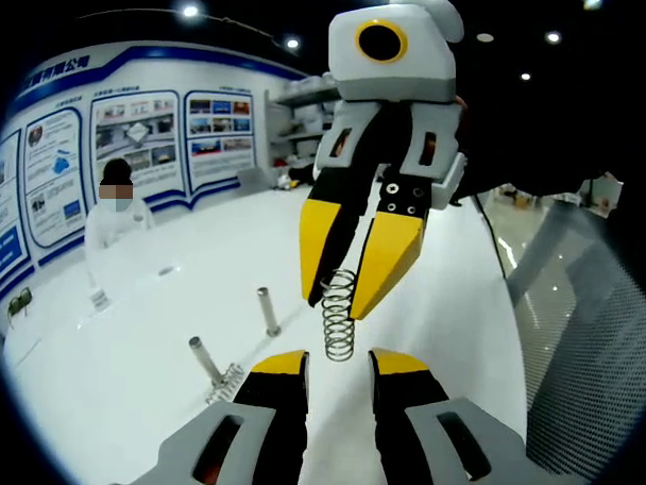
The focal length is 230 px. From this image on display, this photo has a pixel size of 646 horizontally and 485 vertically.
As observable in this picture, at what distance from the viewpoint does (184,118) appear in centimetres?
168.2

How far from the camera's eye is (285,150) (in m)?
3.02

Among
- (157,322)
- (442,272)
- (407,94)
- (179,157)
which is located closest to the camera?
(407,94)

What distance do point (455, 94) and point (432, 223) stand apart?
20.25 inches

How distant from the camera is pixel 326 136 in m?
0.13

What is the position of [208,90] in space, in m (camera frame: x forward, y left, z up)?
(1.794, 1.258, 1.631)

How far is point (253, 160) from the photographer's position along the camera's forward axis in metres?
2.59

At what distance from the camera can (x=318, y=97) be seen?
2.48 metres

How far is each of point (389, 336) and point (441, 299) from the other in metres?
0.10

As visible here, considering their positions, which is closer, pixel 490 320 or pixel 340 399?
pixel 340 399

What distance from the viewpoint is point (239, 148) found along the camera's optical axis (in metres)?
2.38

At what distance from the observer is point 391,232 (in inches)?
3.38

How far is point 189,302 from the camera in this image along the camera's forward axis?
0.29m

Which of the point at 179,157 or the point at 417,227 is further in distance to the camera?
the point at 179,157

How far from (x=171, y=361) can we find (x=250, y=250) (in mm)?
306

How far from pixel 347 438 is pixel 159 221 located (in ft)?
7.57

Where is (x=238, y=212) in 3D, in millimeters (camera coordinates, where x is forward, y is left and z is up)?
(859, 342, 122)

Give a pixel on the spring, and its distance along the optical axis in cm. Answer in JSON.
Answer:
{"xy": [338, 314], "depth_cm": 9.8}
